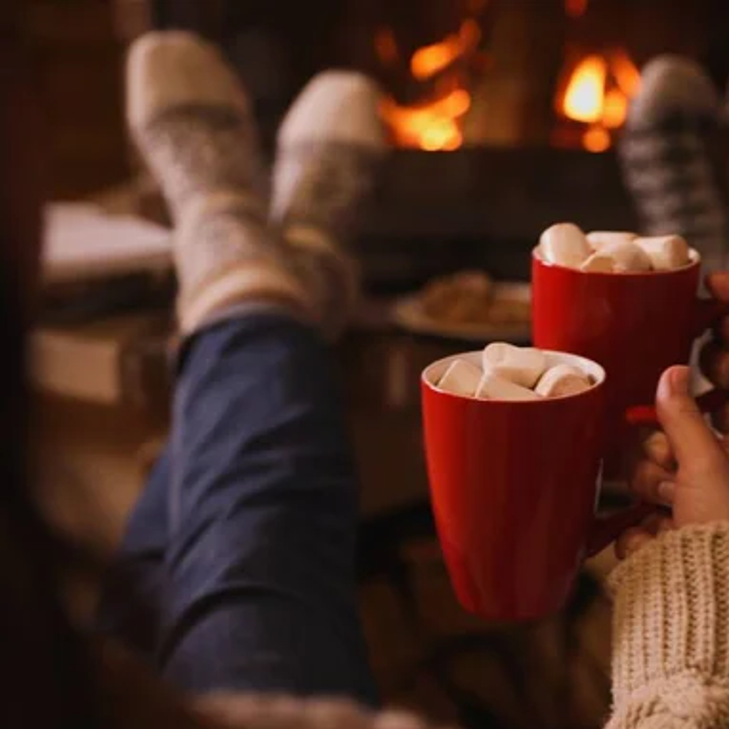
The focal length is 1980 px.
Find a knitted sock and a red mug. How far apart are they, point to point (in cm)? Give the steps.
Knitted sock: at (208, 178), depth ≈ 141.1 cm
Red mug: at (518, 491), depth ≈ 84.4 cm
Difference across the image ≈ 30.6 cm
Depth difference = 141.1 − 84.4 = 56.7 cm
Distance = √(difference across the image² + depth difference²) = √(30.6² + 56.7²) = 64.4 cm
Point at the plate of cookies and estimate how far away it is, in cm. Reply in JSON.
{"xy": [468, 310], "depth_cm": 147.1}
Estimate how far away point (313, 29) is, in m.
1.64
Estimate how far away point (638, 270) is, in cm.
90.0
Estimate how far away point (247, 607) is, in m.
0.96
